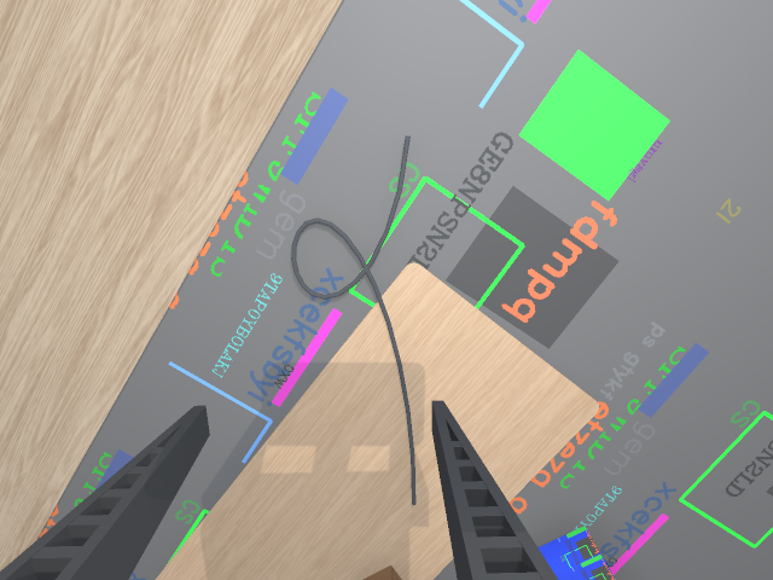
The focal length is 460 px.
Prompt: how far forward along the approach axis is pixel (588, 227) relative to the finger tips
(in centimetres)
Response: 23.9 centimetres

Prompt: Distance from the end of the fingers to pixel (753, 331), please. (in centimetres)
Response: 41.7 centimetres

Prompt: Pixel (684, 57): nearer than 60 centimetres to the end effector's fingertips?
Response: yes

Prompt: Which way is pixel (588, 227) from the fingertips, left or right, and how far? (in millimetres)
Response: right by 189 millimetres

